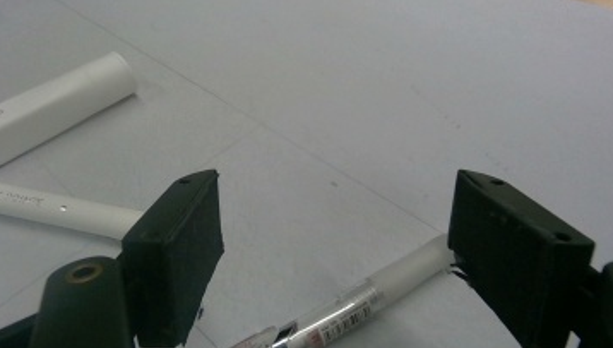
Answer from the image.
Query: In this picture, how far from the camera is the short white tube at (x=40, y=124)?
(A) 17.8 cm
(B) 28.6 cm
Result: (A) 17.8 cm
Query: The spot at (x=529, y=270): less than 4.8 cm from camera?
(A) No
(B) Yes
Result: (A) No
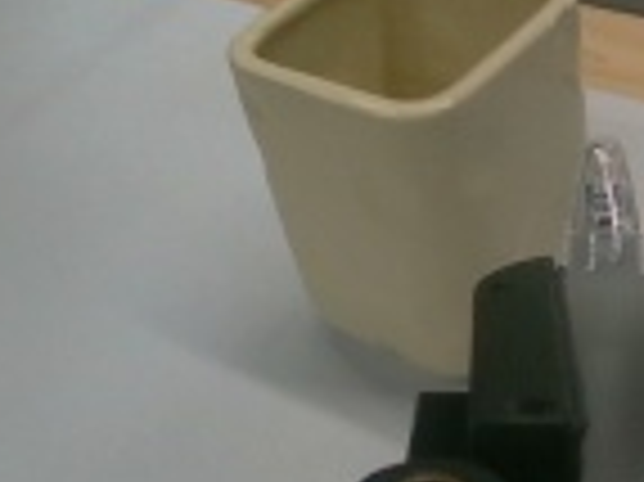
Query: In this picture, how far from the camera is the spot at (x=24, y=407)?
(A) 35.3 cm
(B) 19.3 cm
Result: (A) 35.3 cm
Query: The spot at (x=376, y=69): less than 20 cm from camera?
(A) Yes
(B) No
Result: (B) No
